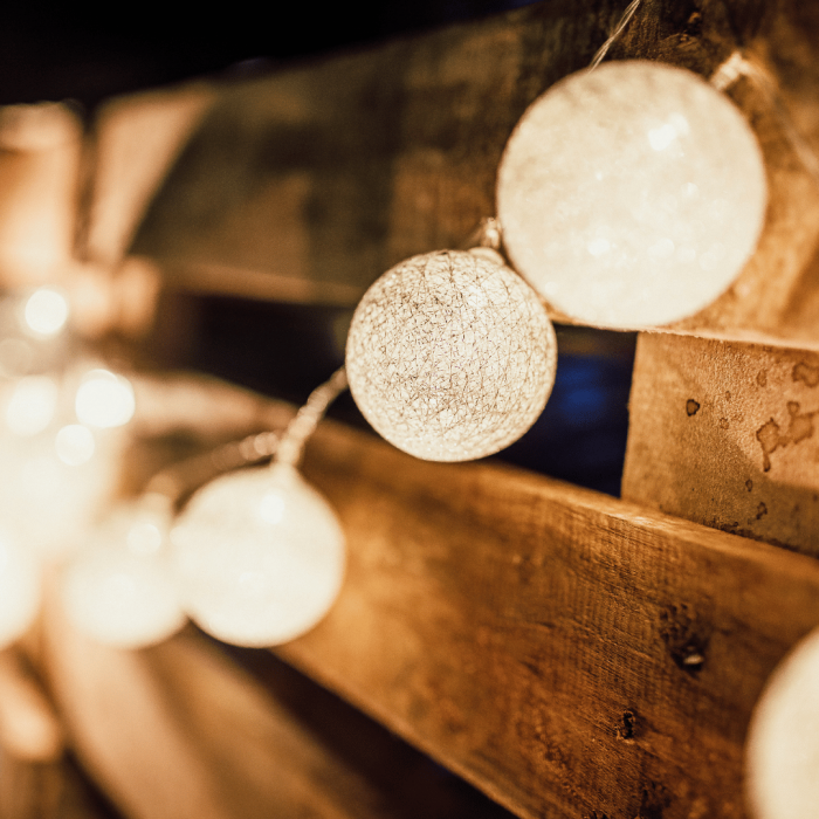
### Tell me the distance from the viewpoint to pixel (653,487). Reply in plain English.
Its depth is about 20.1cm.

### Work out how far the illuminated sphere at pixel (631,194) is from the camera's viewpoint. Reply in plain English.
About 15.2cm.

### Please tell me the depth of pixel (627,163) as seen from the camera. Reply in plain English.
Around 15.2cm.

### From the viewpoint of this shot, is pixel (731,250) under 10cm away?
no

